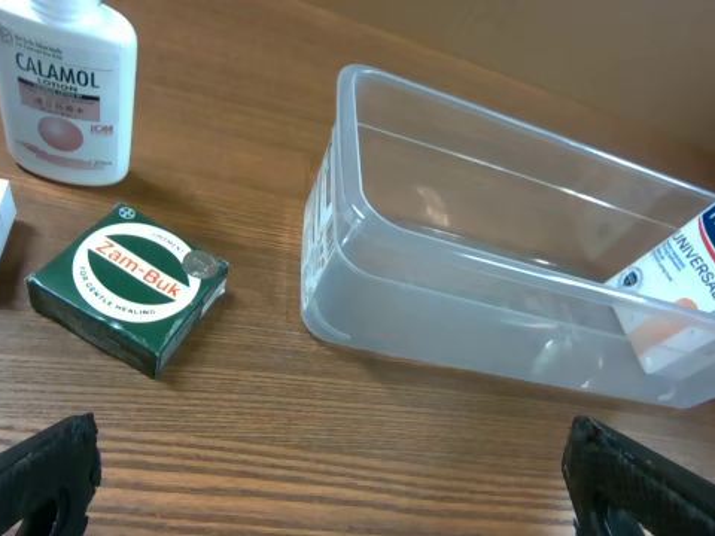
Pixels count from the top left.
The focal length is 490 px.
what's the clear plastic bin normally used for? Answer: storing or organizing small items
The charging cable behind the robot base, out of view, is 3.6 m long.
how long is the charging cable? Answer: 3.6 m
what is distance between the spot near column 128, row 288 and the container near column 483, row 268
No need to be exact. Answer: approx. 16 cm
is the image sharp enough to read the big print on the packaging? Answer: Yes, the larger lettering is readable though the image is slightly soft.
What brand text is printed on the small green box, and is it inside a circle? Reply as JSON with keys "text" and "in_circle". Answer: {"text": "Zam-Buk", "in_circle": true}
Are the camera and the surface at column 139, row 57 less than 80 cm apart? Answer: yes
